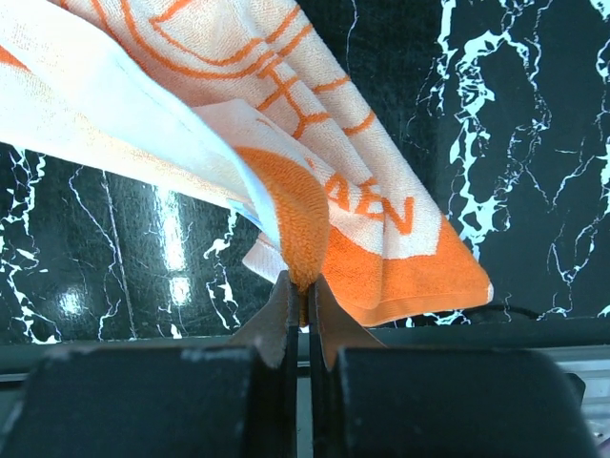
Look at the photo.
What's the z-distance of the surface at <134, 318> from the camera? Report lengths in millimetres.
It's roughly 295 millimetres from the lens.
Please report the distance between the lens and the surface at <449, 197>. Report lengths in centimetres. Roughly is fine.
Estimated at 27 centimetres.
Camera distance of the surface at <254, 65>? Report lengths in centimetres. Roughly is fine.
I'd say 22 centimetres.
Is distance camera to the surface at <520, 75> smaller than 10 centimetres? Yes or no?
no
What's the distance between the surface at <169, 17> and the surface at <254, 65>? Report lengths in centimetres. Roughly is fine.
Straight line: 6 centimetres.
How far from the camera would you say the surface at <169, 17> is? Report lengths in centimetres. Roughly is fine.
Roughly 22 centimetres from the viewpoint.
